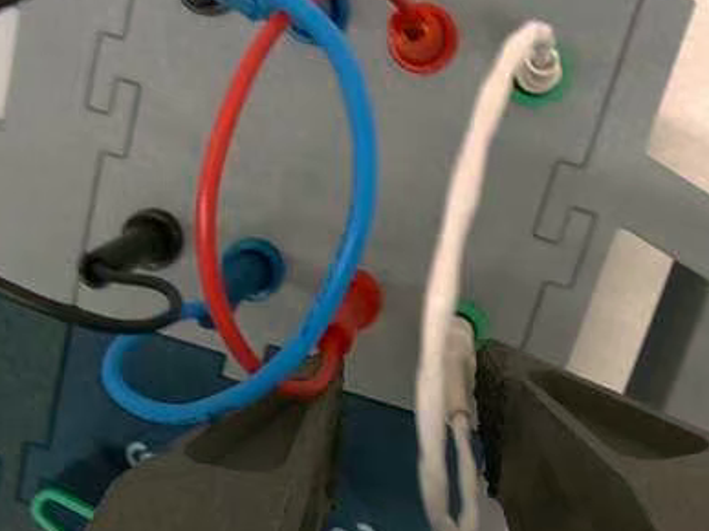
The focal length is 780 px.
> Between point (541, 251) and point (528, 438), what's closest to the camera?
Point (528, 438)
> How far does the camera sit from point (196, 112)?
16.7 cm
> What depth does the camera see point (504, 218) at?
16.2 cm
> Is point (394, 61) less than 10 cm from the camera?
No
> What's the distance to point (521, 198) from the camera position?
16.0 cm
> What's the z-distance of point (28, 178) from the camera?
17.9 cm
